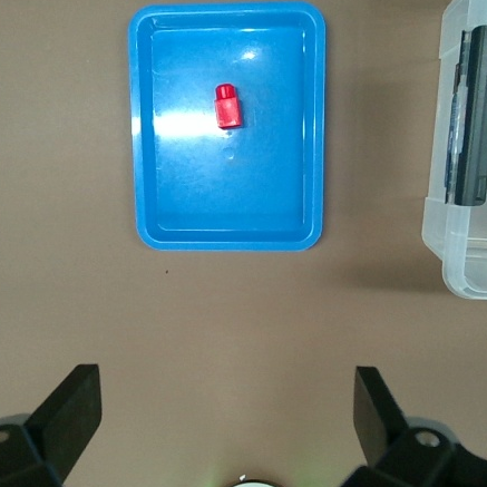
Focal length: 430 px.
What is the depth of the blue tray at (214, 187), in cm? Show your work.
Actual size ~ 32.6 cm
Edge pixels: (227, 5), (227, 249)
Size in the image = 249 - 5 = 244 px
Distance = focal length * actual size / size in the image = 430 * 32.6 / 244 = 57.5 cm
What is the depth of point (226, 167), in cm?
62.5
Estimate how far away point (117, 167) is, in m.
0.633
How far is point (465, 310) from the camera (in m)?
0.645
